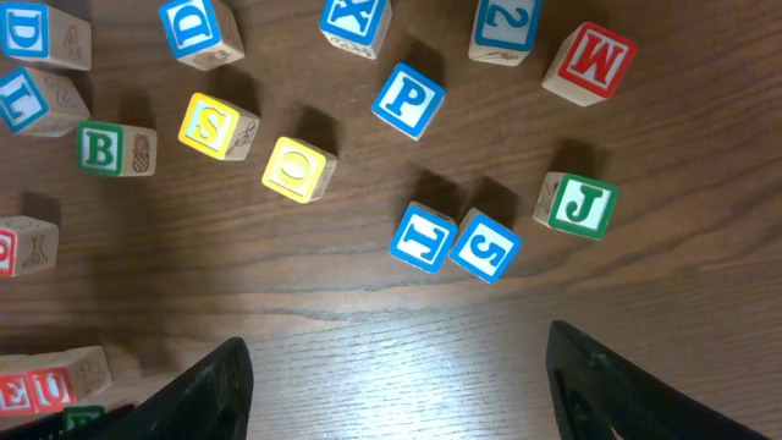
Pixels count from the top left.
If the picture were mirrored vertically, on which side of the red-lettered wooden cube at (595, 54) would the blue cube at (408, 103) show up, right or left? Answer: Left
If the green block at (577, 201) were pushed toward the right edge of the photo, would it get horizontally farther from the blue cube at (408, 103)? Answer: Yes
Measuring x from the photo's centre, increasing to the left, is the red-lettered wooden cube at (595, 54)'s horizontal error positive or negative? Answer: Negative
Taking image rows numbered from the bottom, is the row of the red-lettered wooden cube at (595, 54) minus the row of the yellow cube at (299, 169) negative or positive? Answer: Positive
